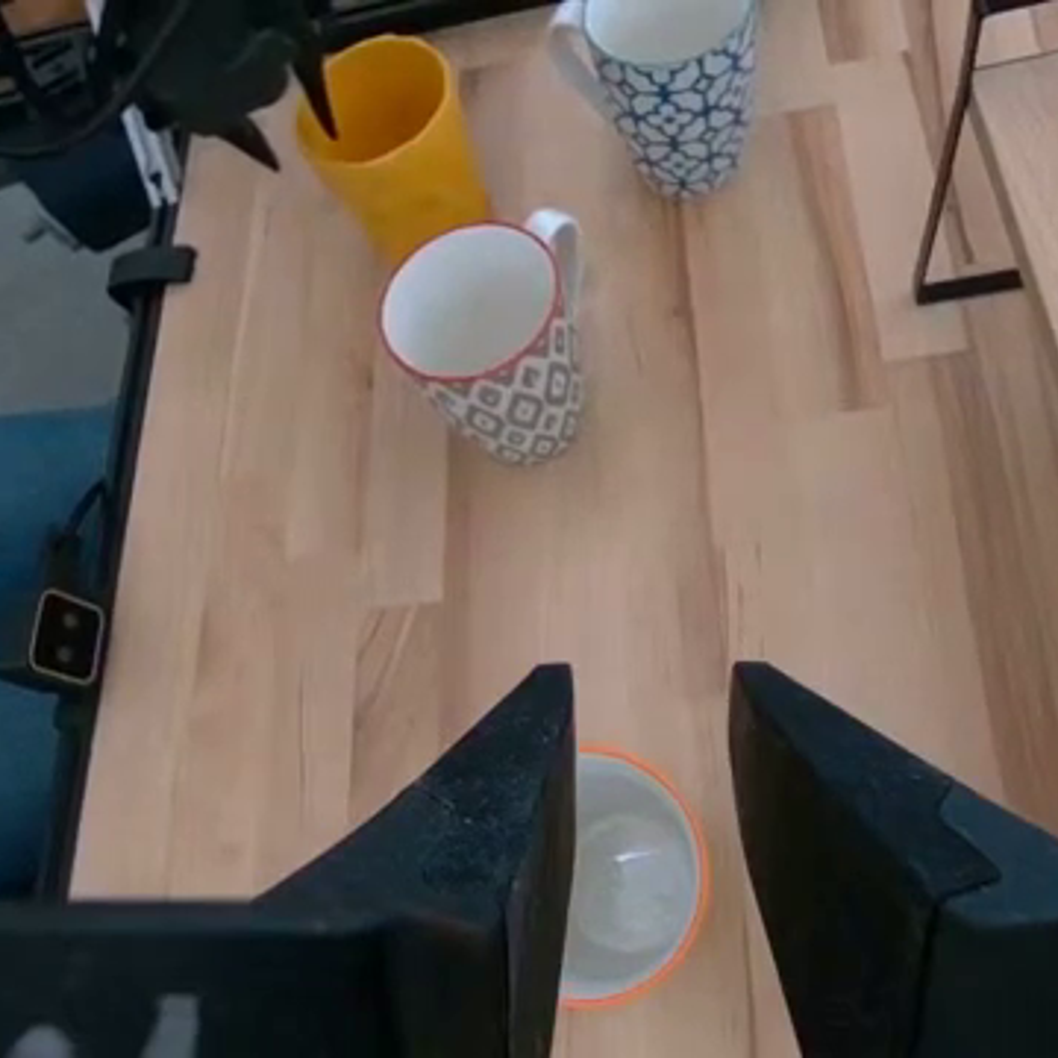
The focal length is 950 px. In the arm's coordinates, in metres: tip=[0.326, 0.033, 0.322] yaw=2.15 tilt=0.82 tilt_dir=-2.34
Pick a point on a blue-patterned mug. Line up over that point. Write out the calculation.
Blue-patterned mug: pixel (668, 83)
Where the gripper would land: (774, 898)
Error right in the picture: about -0.015 m
Error up in the picture: about 0.363 m
Picture right, in the arm's axes = (cos(yaw), sin(yaw)) = (cos(2.15), sin(2.15)) = (-0.547, 0.837)
Picture up, in the arm's axes = (-sin(yaw), cos(yaw)) = (-0.837, -0.547)
Move = error right * picture right + error up * picture up = -0.015 * (-0.547, 0.837) + 0.363 * (-0.837, -0.547) = (-0.296, -0.211) m
New position = tip + move = (0.326, 0.033) + (-0.296, -0.211) = (0.030, -0.178) m
Length of the move = sqrt((-0.296)^2 + (-0.211)^2) = 0.364 m
Lined up to begin with (within 0.02 m)? 0.364 >= 0.02, so no
